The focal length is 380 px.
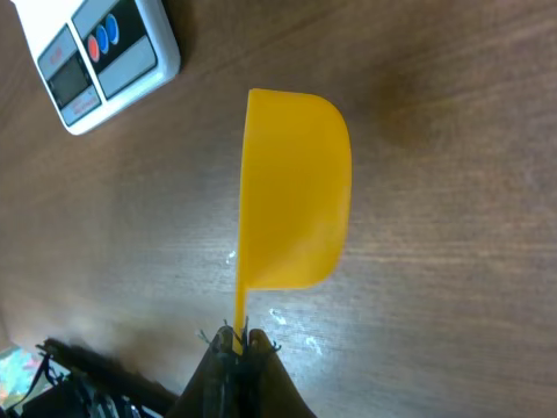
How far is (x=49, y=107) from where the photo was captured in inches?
13.44

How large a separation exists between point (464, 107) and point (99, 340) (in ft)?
1.482

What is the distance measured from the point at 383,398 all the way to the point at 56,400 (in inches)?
15.81

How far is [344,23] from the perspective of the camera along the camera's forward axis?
0.151 metres

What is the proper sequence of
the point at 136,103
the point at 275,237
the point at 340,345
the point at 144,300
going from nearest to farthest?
the point at 275,237 → the point at 340,345 → the point at 136,103 → the point at 144,300

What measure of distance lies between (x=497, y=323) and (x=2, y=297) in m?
0.904

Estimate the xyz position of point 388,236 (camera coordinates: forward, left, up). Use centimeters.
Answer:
(16.5, -4.6, -1.2)

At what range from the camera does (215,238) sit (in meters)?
0.238

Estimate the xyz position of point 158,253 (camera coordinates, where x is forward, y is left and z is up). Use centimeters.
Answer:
(28.9, 9.4, -3.5)

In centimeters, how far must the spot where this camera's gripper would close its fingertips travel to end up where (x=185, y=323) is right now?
21.7

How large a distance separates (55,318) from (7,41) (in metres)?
0.380

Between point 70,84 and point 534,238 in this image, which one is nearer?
point 534,238

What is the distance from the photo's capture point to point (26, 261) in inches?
21.46

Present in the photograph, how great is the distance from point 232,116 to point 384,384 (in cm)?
15.6

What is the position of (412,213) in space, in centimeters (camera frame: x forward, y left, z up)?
(15.6, -5.3, -0.2)

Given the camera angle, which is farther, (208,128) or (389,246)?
(208,128)

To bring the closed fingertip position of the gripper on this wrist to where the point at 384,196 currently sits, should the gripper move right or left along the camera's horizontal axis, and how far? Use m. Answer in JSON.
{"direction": "right", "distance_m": 0.052}

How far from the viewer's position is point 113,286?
36.3 centimetres

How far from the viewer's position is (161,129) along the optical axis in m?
0.241

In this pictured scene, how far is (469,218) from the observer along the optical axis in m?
0.143

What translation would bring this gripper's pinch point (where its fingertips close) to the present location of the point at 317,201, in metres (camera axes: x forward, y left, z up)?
(0.010, -0.019, 0.037)

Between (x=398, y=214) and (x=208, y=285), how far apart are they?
0.486ft

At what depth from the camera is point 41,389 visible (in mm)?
520

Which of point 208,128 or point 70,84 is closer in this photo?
point 208,128

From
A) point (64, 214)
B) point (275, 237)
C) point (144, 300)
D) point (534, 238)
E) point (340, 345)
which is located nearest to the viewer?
point (275, 237)

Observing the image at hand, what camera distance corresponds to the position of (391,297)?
0.172 meters

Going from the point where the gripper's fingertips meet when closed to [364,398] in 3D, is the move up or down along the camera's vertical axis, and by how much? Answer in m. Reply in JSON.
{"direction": "down", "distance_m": 0.064}
